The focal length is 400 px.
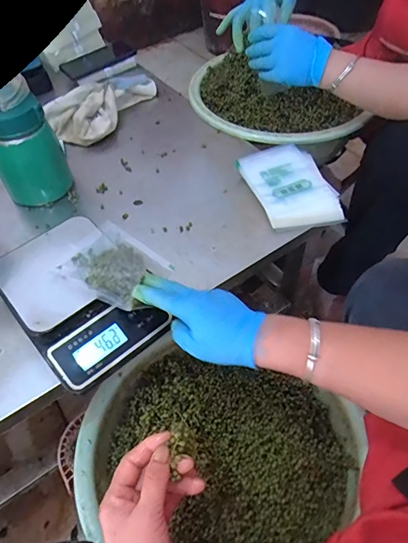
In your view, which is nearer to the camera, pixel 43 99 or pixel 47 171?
pixel 47 171

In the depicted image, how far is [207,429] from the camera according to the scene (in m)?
0.537

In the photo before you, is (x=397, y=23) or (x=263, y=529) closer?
(x=263, y=529)

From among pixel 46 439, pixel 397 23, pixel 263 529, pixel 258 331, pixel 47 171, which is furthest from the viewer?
pixel 46 439

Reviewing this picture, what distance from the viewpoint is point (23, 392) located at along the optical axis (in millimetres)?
461

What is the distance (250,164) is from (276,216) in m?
0.120

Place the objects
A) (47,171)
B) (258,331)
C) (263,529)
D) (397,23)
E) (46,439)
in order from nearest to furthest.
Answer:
(258,331) → (263,529) → (47,171) → (397,23) → (46,439)

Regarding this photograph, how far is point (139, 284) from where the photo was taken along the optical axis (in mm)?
444

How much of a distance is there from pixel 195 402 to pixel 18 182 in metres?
0.438

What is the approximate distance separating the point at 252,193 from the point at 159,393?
1.086 feet

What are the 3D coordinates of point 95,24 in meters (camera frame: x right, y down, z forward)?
(-0.245, -0.560, 0.916)

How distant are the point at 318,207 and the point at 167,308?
0.994ft

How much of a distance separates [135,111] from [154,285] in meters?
0.514

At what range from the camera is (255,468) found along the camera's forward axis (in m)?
0.513

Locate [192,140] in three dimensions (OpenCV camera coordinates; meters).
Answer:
(-0.022, -0.241, 0.739)

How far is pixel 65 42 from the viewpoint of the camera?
906mm

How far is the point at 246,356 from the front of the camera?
15.34 inches

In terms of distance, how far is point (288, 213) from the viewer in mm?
595

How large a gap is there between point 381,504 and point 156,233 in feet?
1.450

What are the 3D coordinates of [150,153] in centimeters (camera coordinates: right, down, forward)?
(-9.6, -21.3, 72.9)

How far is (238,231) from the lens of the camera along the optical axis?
0.602m

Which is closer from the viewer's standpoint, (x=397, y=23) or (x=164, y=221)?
(x=164, y=221)

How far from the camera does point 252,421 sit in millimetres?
557
